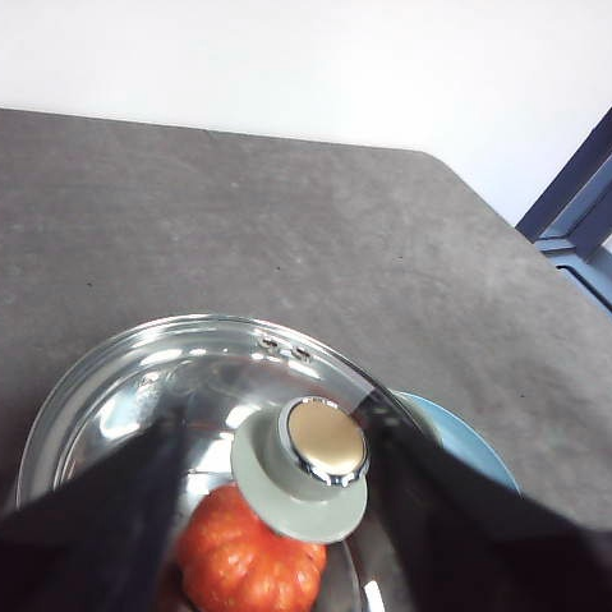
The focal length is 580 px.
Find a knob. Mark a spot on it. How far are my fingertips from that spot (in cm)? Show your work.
Where the fingertips would meet: pixel (278, 423), depth ≈ 13.3 cm
Knob: pixel (314, 459), depth ≈ 24.7 cm
Forward = object depth − fingertip depth = 24.7 − 13.3 = 11.4 cm
Right of the fingertips ≈ 1.5 cm
Down from the fingertips ≈ 3.9 cm
Distance = √(forward² + right² + down²) = √(11.4² + 1.5² + 3.9²) = 12.1 cm
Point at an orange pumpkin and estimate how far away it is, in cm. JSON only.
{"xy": [245, 561], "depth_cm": 29.6}
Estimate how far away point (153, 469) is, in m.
0.102
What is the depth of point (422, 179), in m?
1.073
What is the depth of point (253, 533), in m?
0.308
